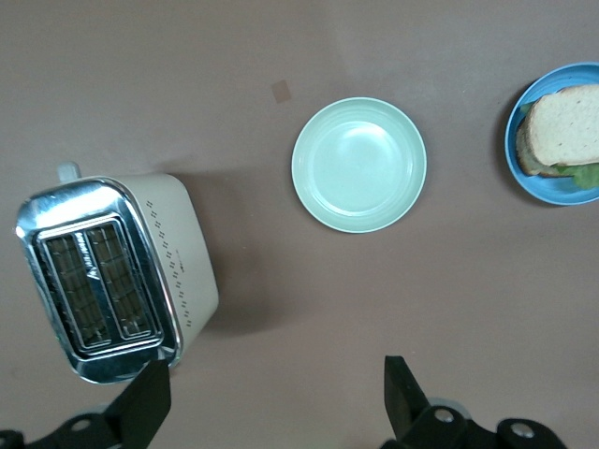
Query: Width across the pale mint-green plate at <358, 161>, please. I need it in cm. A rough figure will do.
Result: It's about 20 cm across.
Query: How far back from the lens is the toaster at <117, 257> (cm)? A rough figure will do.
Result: The camera is 44 cm from the toaster at <117, 257>.
